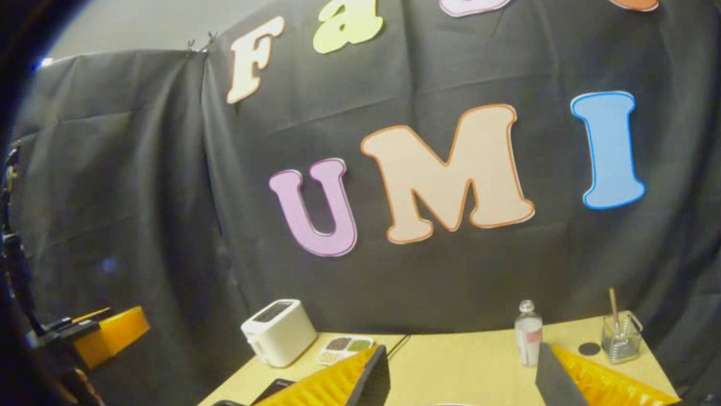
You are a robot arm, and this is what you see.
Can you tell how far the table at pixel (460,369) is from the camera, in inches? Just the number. 24.2
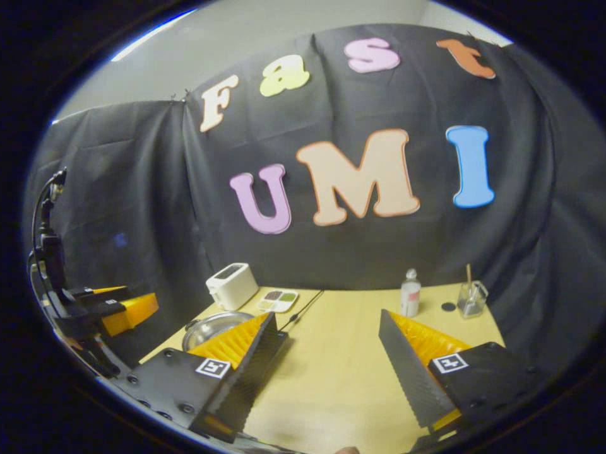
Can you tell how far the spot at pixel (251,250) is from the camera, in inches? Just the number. 35.4
